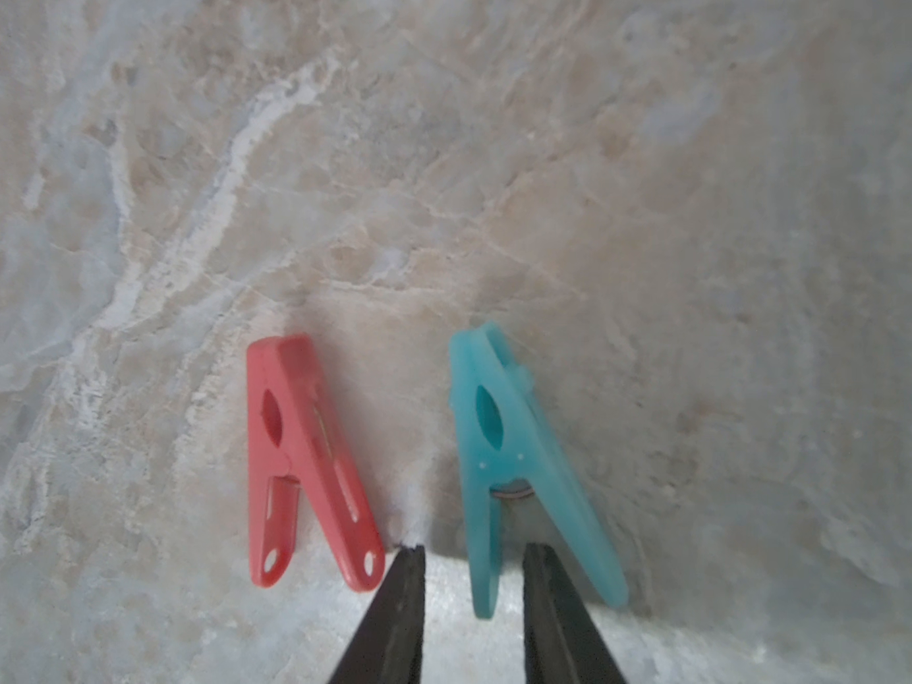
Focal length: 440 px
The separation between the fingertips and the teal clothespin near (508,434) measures 0.032 meters.
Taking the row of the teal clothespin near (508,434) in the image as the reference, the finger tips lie below it.
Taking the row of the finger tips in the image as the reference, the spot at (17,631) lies below it.
